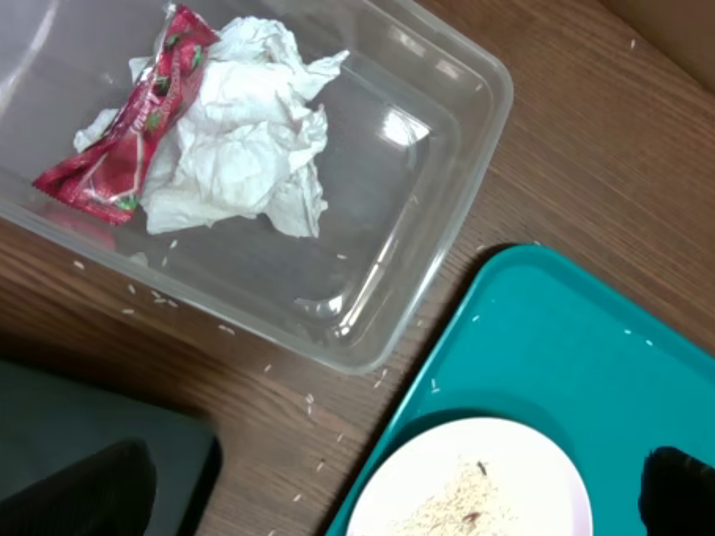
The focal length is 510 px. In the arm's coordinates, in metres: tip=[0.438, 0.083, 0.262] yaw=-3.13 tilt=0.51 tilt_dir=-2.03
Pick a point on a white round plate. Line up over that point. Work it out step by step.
White round plate: pixel (529, 467)
Spot straight below the gripper: (314, 346)
Gap right in the picture ≈ 0.167 m
Gap up in the picture ≈ -0.105 m
Picture right, in the arm's axes = (cos(yaw), sin(yaw)) = (cos(-3.13), sin(-3.13)) = (-1.000, -0.012)
Picture up, in the arm's axes = (-sin(yaw), cos(yaw)) = (0.012, -1.000)
Move = gap right × picture right + gap up × picture up = 0.167 × (-1.000, -0.012) + (-0.105) × (0.012, -1.000) = (-0.168, 0.103) m
Target = tip + move = (0.438, 0.083) + (-0.168, 0.103) = (0.270, 0.186) m
Length of the move = √((-0.168)² + 0.103²) = 0.197 m
Lined up before moving (within 0.02 m)? 0.197 ≥ 0.02, so no
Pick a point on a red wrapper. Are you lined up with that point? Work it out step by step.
Red wrapper: pixel (95, 182)
Spot straight below the gripper: (314, 346)
Gap right in the picture ≈ -0.121 m
Gap up in the picture ≈ 0.089 m
Picture right, in the arm's axes = (cos(yaw), sin(yaw)) = (cos(-3.13), sin(-3.13)) = (-1.000, -0.012)
Picture up, in the arm's axes = (-sin(yaw), cos(yaw)) = (0.012, -1.000)
Move = gap right × picture right + gap up × picture up = -0.121 × (-1.000, -0.012) + 0.089 × (0.012, -1.000) = (0.122, -0.088) m
Target = tip + move = (0.438, 0.083) + (0.122, -0.088) = (0.560, -0.005) m
Length of the move = √(0.122² + (-0.088)²) = 0.150 m
Lined up (within 0.02 m)? 0.150 ≥ 0.02, so no
